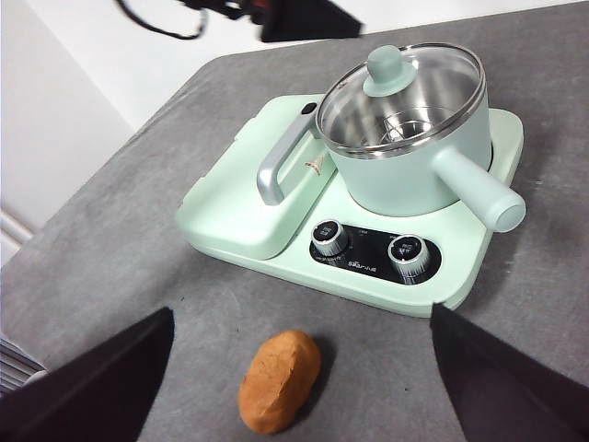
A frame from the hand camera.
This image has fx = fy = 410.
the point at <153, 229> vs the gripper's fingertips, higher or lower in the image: higher
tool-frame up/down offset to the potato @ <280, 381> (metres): down: 0.189
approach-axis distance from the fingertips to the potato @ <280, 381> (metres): 0.181
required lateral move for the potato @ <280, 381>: left
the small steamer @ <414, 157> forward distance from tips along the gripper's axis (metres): 0.243
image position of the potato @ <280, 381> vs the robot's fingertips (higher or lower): lower
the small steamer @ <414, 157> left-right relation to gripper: right
